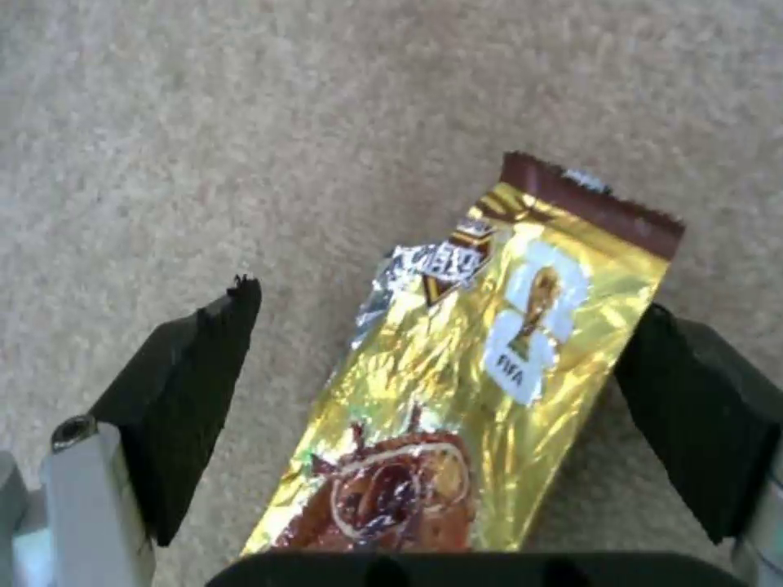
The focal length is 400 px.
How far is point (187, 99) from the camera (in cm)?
18.5
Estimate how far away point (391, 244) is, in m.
0.147
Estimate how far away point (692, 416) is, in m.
0.085
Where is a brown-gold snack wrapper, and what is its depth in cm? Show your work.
Location: (447, 421)
Endpoints: (360, 333), (570, 445)
Size in pixels = √((570 − 360)² + (445 − 333)²) = 238 px
True size ≈ 6.9 cm
Distance from the camera = focal length × true size ÷ size in pixels = 400 × 6.9 ÷ 238 = 11.6 cm
